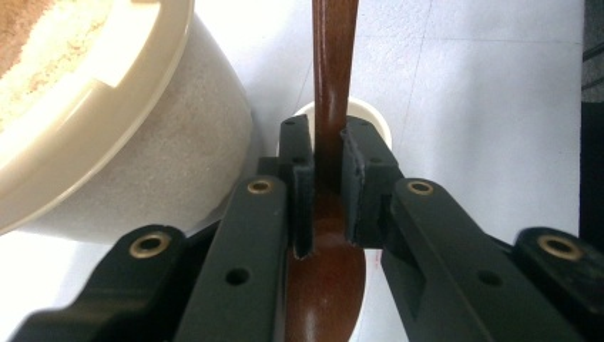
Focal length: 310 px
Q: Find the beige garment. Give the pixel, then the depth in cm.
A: No beige garment in this image.
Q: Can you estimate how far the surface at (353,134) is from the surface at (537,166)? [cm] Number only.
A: 17.1
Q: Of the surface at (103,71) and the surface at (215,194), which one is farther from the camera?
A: surface at (215,194)
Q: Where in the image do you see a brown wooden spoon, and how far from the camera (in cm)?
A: (335,86), 9.6 centimeters
